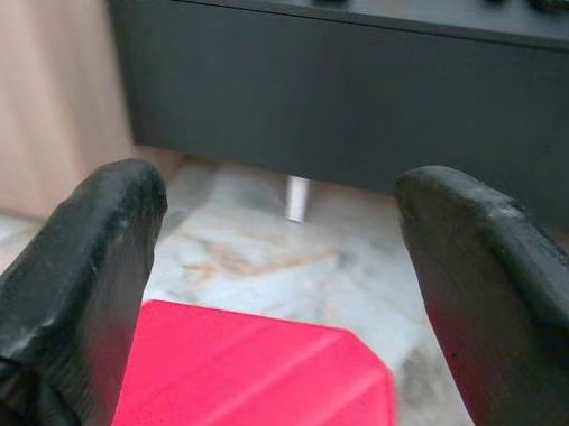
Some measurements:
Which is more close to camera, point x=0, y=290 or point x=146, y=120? point x=0, y=290
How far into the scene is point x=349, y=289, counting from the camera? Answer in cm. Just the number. 101.7
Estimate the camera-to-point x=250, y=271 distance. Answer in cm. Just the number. 103.5
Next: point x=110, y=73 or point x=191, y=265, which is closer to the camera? point x=110, y=73
